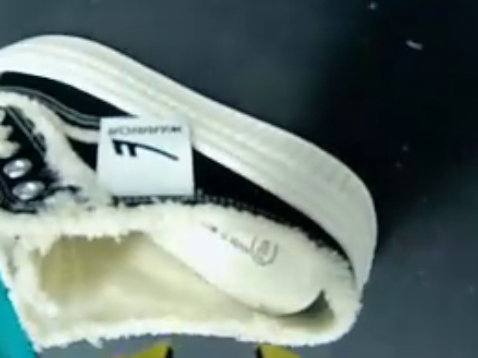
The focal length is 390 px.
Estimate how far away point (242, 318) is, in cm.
16.1
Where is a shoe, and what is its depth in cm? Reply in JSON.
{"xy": [179, 261], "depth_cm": 18.8}
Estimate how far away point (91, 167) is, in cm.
13.9
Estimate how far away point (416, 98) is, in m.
0.12
